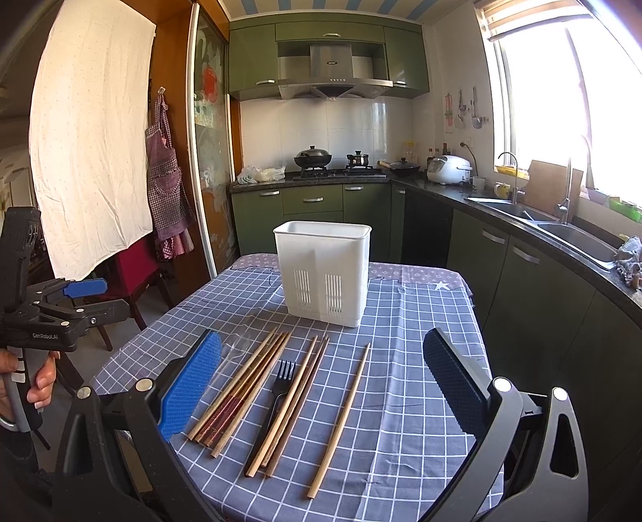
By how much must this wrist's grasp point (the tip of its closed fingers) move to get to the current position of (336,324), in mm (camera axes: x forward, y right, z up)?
(271, 28, -62)

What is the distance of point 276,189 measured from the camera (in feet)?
5.858

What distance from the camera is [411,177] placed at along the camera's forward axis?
181.1 cm

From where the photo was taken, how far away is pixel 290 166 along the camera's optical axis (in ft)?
7.214

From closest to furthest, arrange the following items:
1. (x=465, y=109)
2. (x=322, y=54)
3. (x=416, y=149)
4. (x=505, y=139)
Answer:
(x=505, y=139), (x=465, y=109), (x=322, y=54), (x=416, y=149)

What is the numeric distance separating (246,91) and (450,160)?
1667 millimetres

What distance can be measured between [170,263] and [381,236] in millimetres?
1630

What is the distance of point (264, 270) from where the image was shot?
60.9 centimetres

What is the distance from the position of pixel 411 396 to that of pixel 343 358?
111 millimetres

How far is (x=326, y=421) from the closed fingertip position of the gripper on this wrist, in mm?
178

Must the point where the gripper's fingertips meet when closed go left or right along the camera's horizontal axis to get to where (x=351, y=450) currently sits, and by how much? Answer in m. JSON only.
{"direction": "right", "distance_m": 0.033}

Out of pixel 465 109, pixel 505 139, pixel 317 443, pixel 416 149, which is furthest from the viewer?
pixel 416 149

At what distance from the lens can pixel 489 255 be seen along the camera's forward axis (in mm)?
789

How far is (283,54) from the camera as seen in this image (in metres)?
1.647

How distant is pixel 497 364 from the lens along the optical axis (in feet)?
2.378

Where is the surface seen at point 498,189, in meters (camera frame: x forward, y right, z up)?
(1.076, 1.014, 0.424)

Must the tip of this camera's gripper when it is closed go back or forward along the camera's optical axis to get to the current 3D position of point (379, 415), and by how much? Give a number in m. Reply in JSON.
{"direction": "forward", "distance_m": 0.110}

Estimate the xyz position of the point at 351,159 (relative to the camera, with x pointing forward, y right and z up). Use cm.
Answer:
(193.9, 27.5, 89.0)

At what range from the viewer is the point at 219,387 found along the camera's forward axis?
28.3cm

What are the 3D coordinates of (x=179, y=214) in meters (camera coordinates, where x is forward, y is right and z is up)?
(1.231, -0.797, 0.287)

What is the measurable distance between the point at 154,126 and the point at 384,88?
1746 mm

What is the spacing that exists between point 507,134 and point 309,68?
5.503ft

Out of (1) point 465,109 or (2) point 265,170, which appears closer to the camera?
(1) point 465,109

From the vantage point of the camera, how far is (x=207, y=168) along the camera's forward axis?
4.525 ft

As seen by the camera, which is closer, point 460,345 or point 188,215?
point 460,345

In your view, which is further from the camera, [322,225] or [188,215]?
[188,215]

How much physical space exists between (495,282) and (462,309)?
535mm
